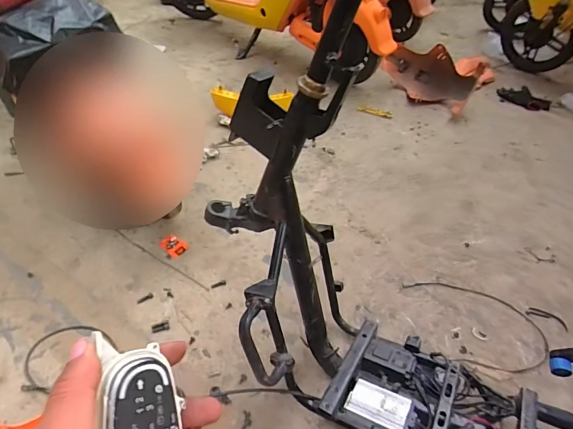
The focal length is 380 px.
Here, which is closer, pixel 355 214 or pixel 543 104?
pixel 355 214

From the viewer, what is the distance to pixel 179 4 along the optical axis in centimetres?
240.7

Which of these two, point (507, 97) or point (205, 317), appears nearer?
point (205, 317)

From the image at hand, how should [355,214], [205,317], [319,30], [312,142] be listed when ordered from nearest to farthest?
[205,317] → [355,214] → [312,142] → [319,30]

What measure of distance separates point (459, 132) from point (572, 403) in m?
1.027

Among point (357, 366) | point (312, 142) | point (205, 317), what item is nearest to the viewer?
point (357, 366)

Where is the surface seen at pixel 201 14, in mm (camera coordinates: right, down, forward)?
(-533, -1262, 2379)

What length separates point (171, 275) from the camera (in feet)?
3.120

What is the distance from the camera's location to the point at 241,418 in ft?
2.333

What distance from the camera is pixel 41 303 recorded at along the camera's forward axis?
870mm

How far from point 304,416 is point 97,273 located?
59.9 centimetres

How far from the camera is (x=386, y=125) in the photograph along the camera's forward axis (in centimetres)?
157.1

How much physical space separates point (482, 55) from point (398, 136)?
1039 mm

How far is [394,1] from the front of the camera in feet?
6.786

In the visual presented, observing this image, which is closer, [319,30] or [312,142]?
[312,142]

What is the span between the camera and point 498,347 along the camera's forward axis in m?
0.839

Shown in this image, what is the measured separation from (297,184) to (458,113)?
2.780 feet

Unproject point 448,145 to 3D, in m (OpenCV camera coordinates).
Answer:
(0.670, -0.284, 1.563)

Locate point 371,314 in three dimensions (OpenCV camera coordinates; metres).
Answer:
(0.204, 0.241, 0.911)

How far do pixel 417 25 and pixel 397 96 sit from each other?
0.600m

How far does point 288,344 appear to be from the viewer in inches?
32.82

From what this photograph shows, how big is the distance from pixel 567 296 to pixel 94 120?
4.242 ft

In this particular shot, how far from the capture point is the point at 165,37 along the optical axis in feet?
7.178
